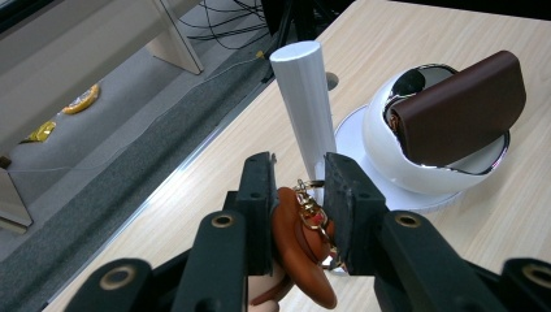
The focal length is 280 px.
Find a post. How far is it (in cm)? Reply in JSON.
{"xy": [306, 111], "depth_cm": 12.0}
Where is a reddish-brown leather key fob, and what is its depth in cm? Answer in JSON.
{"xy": [299, 250], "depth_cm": 8.5}
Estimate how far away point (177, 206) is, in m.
0.40
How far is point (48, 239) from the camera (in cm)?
126.8
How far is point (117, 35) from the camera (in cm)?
118.7
